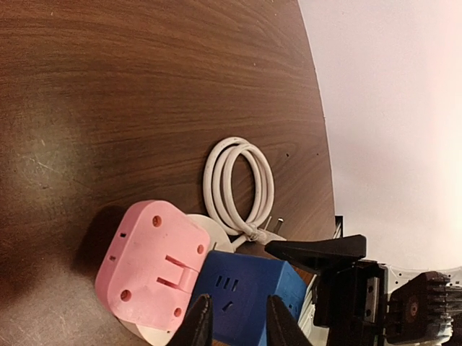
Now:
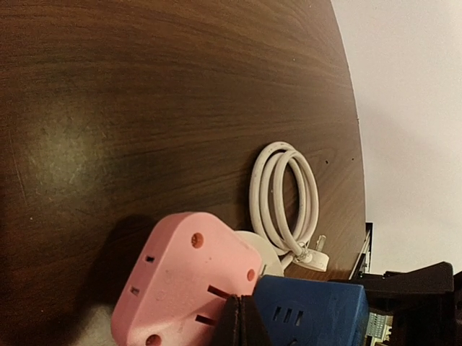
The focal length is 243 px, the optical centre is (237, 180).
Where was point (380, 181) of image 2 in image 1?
[349, 176]
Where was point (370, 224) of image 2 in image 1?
[340, 217]
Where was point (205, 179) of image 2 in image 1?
[171, 162]
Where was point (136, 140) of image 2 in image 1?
[117, 130]
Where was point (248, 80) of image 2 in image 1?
[209, 83]
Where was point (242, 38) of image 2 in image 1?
[205, 48]
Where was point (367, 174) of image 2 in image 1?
[337, 169]
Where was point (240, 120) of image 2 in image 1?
[201, 116]
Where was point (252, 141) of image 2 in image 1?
[212, 134]
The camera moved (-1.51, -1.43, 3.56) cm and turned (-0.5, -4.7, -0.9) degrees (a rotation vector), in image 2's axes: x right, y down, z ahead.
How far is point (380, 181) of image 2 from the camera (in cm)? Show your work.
Match in image 1: (349, 176)
Lens distortion: too large to triangulate
Estimated depth ~ 58.5 cm
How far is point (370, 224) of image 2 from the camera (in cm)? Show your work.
Match in image 1: (340, 217)
Lens distortion: too large to triangulate
Estimated depth ~ 64.0 cm
